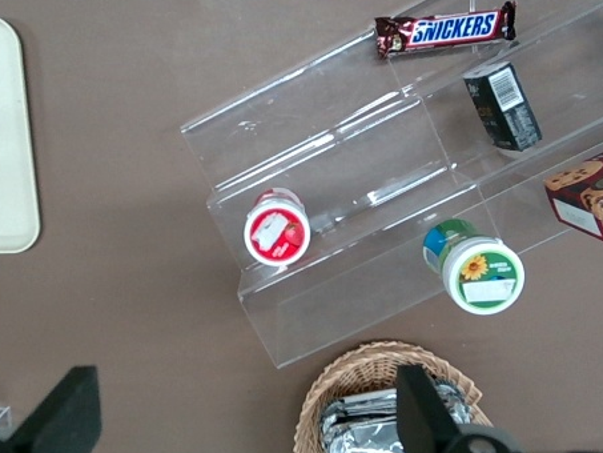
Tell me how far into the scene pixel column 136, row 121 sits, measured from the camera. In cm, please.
55.3 centimeters
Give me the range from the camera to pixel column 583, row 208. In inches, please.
14.8 inches
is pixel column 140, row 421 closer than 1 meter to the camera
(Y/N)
Y
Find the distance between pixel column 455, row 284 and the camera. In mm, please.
364 millimeters
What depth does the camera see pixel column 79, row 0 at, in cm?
52.3 centimeters
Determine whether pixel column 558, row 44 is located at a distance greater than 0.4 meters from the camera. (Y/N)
Y
